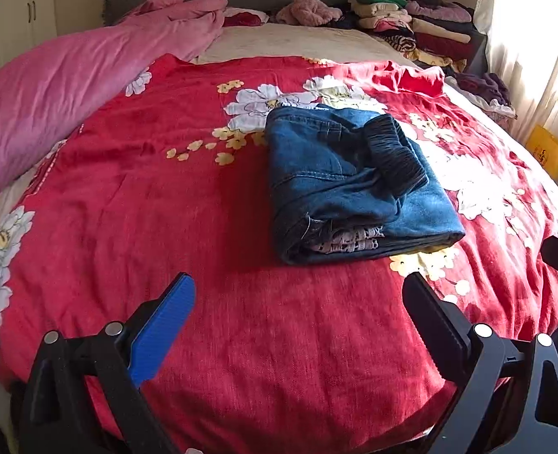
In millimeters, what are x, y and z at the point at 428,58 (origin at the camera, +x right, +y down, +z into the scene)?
(1014, -1138, 1254)

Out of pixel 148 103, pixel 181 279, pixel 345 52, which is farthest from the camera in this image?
pixel 345 52

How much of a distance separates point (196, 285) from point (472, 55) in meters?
2.156

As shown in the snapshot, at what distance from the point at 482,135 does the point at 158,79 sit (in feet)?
2.372

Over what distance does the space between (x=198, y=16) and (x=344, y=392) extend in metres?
1.594

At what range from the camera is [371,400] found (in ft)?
0.469

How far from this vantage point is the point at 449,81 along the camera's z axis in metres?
1.178

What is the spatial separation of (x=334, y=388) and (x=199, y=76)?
0.594 metres

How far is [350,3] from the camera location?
1.360m

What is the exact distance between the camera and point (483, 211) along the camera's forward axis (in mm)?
242

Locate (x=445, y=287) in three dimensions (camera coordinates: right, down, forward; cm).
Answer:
(14.5, 5.7, 18.8)

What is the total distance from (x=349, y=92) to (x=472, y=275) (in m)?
0.400

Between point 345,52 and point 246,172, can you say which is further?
point 345,52

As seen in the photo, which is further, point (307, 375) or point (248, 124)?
point (248, 124)

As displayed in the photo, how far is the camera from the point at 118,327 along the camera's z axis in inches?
2.78

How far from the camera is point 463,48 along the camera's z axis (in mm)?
1139

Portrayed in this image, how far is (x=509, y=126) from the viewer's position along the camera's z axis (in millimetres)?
1004

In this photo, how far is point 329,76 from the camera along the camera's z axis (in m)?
0.446

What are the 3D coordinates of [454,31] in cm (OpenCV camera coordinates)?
(124.4, -138.1, 109.8)

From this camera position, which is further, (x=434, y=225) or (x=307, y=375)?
(x=434, y=225)

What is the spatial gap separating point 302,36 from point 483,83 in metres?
1.175

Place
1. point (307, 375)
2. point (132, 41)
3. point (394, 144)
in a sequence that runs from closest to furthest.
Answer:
point (307, 375), point (394, 144), point (132, 41)

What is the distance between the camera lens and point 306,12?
48.14 inches
